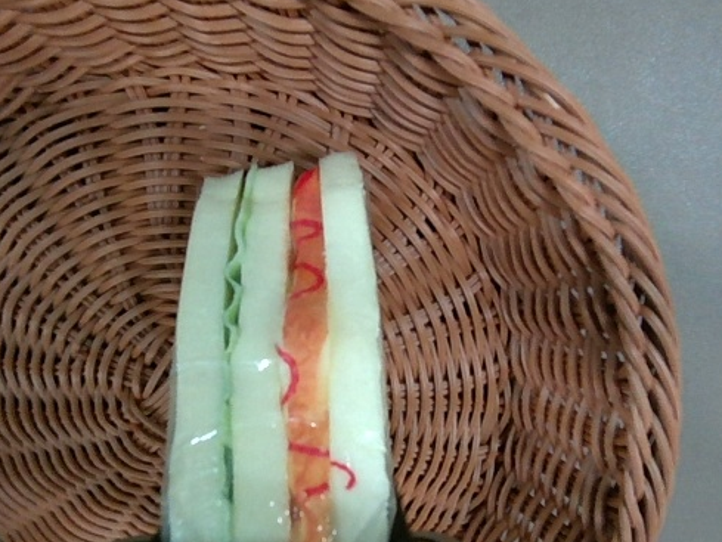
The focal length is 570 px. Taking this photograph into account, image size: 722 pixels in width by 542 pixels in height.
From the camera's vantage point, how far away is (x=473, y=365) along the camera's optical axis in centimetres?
18.9

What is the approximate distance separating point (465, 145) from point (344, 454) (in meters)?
0.088

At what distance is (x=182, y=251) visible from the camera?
0.191m

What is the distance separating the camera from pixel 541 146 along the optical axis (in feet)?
0.451

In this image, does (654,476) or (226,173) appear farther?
(226,173)

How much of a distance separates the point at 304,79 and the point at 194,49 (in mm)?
33

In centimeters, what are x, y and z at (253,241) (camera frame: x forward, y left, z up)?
(14.0, 2.6, 0.7)

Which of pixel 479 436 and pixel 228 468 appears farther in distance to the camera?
pixel 479 436

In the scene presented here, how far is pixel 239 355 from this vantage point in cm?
12.6

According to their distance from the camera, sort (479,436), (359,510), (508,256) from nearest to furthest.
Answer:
(359,510) < (508,256) < (479,436)

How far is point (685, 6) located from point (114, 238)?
0.196m

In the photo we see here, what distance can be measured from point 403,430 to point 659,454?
0.256ft

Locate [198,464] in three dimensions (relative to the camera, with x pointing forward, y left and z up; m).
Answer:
(0.119, 0.034, -0.040)

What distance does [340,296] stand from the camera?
0.132 meters

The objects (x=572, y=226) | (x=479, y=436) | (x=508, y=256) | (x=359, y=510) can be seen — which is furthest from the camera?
(x=479, y=436)

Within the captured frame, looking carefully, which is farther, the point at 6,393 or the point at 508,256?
the point at 6,393

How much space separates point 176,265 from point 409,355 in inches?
3.26

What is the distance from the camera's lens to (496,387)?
190 millimetres

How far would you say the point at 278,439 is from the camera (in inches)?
4.72

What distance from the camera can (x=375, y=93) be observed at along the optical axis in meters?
0.162

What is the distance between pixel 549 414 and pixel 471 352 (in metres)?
0.031

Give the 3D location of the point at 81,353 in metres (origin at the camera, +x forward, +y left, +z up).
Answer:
(0.198, 0.096, -0.029)

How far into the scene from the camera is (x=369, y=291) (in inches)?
5.25
